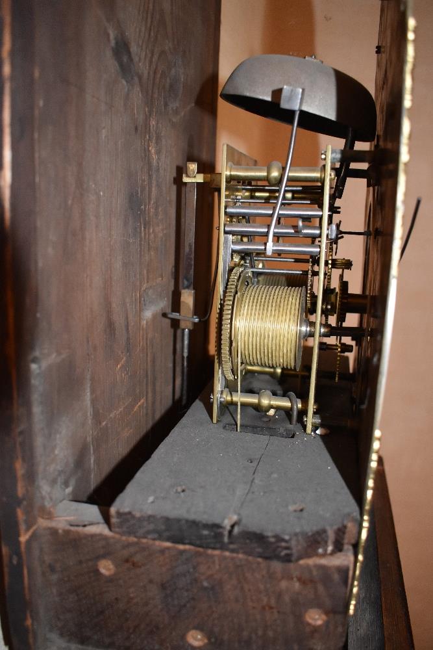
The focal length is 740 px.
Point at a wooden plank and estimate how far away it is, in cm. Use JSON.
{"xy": [239, 493], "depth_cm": 37.5}
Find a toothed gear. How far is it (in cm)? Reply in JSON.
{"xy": [228, 324], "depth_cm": 43.1}
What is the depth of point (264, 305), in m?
0.43
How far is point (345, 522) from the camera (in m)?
0.35
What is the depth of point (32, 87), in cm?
33.9
